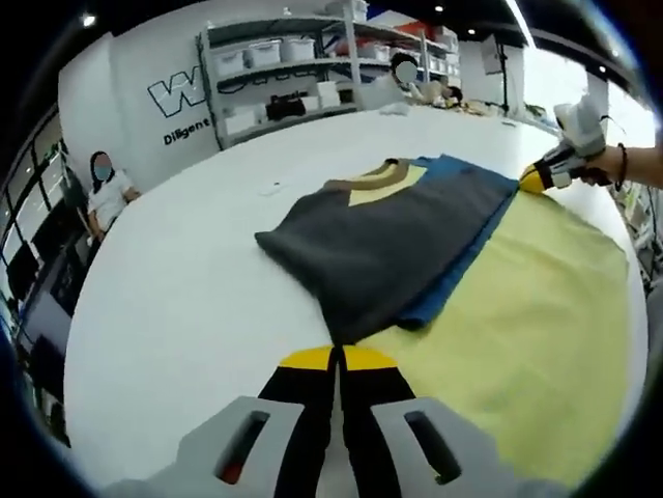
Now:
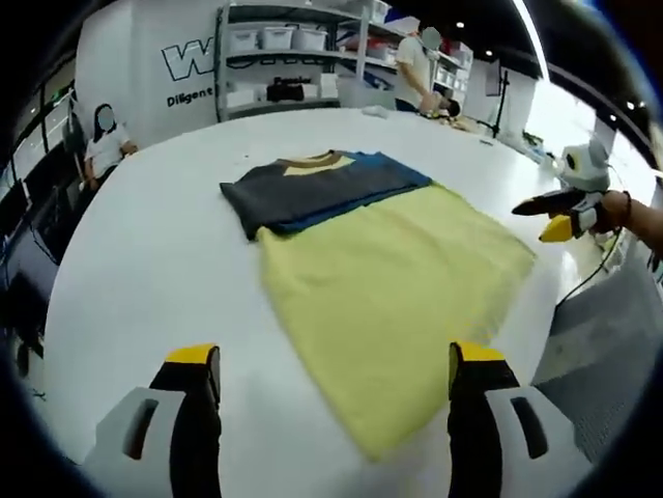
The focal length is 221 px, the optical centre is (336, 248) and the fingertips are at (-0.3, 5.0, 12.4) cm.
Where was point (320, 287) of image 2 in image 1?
[510, 411]
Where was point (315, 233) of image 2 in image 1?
[460, 306]
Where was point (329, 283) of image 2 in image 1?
[513, 397]
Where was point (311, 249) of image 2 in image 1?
[469, 341]
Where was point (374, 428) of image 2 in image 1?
out of view
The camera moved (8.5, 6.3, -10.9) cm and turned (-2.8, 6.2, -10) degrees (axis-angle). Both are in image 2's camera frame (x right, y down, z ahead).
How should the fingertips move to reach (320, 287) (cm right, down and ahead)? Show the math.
Match in image 1: (510, 411)
Lens distortion: too large to triangulate
Depth by eye ≈ 18.9 cm
Right of the camera = (x - centre x) * depth / focal length = (320 - 336) * 18.9 / 221 = -1.4 cm
Down from the camera = (y - centre y) * depth / focal length = (287 - 248) * 18.9 / 221 = 3.3 cm
From the fingertips = (right, down, depth) - fingertips = (-1.4, 3.3, 18.9) - (-0.3, 5.0, 12.4) = (-1.1, -1.7, 6.5) cm
Between the fingers? no
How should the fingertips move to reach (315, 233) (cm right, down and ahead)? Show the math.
Match in image 1: (460, 306)
Lens distortion: too large to triangulate
Depth by eye ≈ 24.2 cm
Right of the camera = (x - centre x) * depth / focal length = (315 - 336) * 24.2 / 221 = -2.3 cm
Down from the camera = (y - centre y) * depth / focal length = (233 - 248) * 24.2 / 221 = -1.6 cm
From the fingertips = (right, down, depth) - fingertips = (-2.3, -1.6, 24.2) - (-0.3, 5.0, 12.4) = (-2.0, -6.6, 11.8) cm
Between the fingers? no
